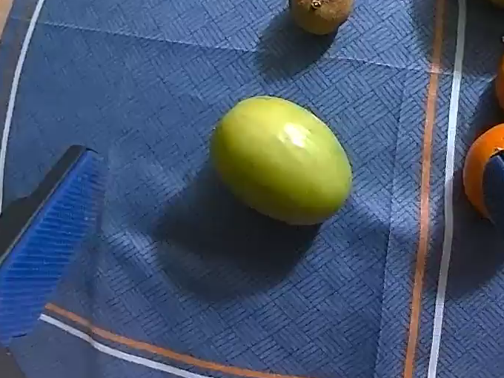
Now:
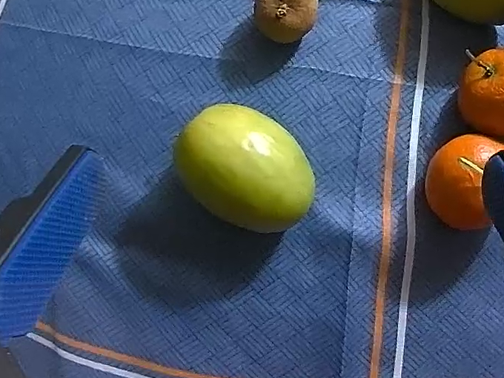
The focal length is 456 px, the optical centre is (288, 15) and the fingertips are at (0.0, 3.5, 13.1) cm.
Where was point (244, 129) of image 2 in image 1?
[280, 121]
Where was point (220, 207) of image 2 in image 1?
[256, 200]
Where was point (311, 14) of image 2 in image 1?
[346, 5]
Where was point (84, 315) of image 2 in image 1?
[121, 308]
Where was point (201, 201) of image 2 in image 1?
[238, 194]
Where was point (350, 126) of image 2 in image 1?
[388, 117]
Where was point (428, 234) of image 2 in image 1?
[465, 226]
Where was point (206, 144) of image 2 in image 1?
[241, 136]
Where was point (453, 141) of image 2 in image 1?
[491, 131]
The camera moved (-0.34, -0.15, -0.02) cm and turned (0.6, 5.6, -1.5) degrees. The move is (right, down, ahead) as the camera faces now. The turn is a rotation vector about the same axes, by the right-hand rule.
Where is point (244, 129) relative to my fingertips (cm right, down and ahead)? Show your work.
In image 1: (280, 121)
Lens distortion: too large to triangulate
Estimated depth ≈ 14.6 cm
Right of the camera = (x - centre x) * depth / focal length = (244 - 288) * 14.6 / 456 = -1.4 cm
Down from the camera = (y - centre y) * depth / focal length = (129 - 15) * 14.6 / 456 = 3.6 cm
From the fingertips = (right, down, depth) - fingertips = (-1.4, 3.6, 14.6) - (0.0, 3.5, 13.1) = (-1.4, 0.1, 1.5) cm
Is that point where the fingertips would close? maybe
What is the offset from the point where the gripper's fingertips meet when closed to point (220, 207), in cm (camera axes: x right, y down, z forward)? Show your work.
In image 1: (256, 200)
Lens distortion: too large to triangulate
Estimated depth ≈ 14.0 cm
Right of the camera ≈ -2.3 cm
Down from the camera ≈ 6.4 cm
From the fingertips = (right, down, depth) - fingertips = (-2.3, 6.4, 14.0) - (0.0, 3.5, 13.1) = (-2.3, 2.9, 0.9) cm
Is that point where the fingertips would close? no
